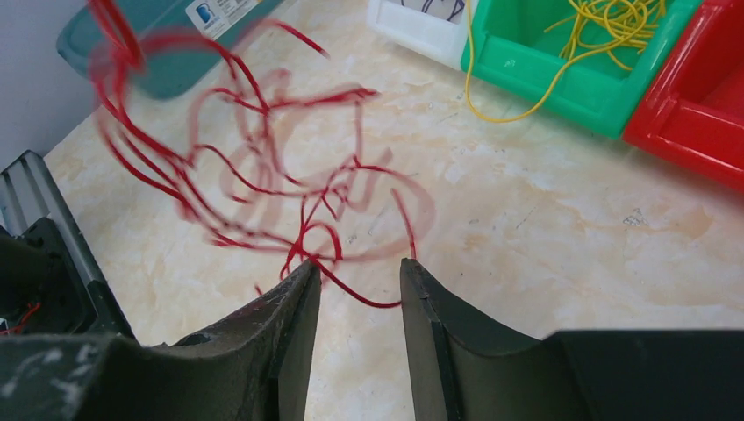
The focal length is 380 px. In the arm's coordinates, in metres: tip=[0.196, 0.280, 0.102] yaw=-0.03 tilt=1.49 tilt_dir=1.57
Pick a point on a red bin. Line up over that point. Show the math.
Red bin: at (685, 124)
Going straight down, the gripper lands at: (421, 335)
Offset right in the picture ~ 0.149 m
Offset up in the picture ~ 0.070 m
Picture right, in the arm's axes = (cos(yaw), sin(yaw)) = (cos(-0.03), sin(-0.03)) = (1.000, -0.030)
Picture up, in the arm's axes = (-sin(yaw), cos(yaw)) = (0.030, 1.000)
Move = offset right * picture right + offset up * picture up = 0.149 * (1.000, -0.030) + 0.070 * (0.030, 1.000) = (0.151, 0.066) m
Target = tip + move = (0.196, 0.280) + (0.151, 0.066) = (0.347, 0.346) m
Distance to move = sqrt(0.151**2 + 0.066**2) = 0.165 m
Already lined up (within 0.02 m)? 0.165 >= 0.02, so no
